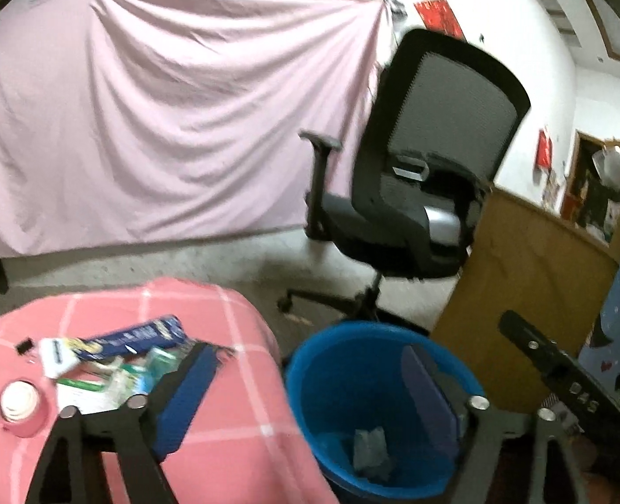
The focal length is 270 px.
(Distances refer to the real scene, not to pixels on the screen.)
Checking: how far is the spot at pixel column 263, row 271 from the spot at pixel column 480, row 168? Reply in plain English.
A straight line from the spot at pixel column 263, row 271 to the spot at pixel column 480, row 168 would be 969 mm long.
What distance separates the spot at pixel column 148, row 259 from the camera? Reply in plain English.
The range from the camera to the spot at pixel column 148, row 259 is 994 mm.
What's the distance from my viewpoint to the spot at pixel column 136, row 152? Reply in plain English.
The estimated depth of the spot at pixel column 136, row 152 from the camera is 780 mm.
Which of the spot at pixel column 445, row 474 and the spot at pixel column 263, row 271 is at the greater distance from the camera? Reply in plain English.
Looking at the spot at pixel column 445, row 474 and the spot at pixel column 263, row 271, the one further back is the spot at pixel column 263, row 271.
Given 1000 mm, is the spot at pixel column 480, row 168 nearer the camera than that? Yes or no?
yes
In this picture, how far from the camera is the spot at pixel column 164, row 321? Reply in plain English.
Looking through the camera, the spot at pixel column 164, row 321 is about 244 mm away.
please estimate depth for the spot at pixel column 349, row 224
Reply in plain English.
The camera's distance to the spot at pixel column 349, row 224 comes out to 626 mm.
